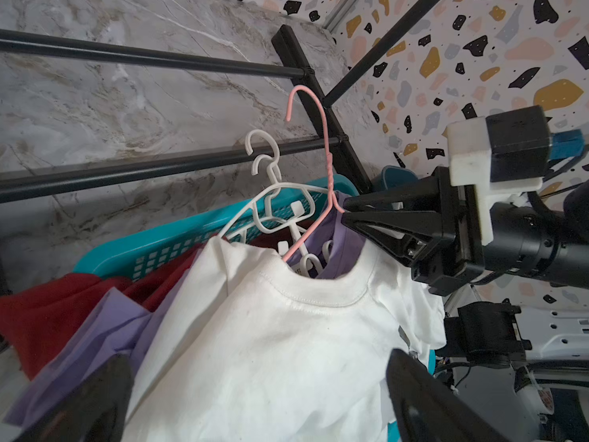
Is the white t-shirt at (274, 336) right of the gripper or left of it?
right
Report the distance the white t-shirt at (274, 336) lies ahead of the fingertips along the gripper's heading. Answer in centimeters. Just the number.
7.0
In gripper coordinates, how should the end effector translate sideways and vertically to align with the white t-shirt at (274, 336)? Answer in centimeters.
right: 1.1, down: 7.0
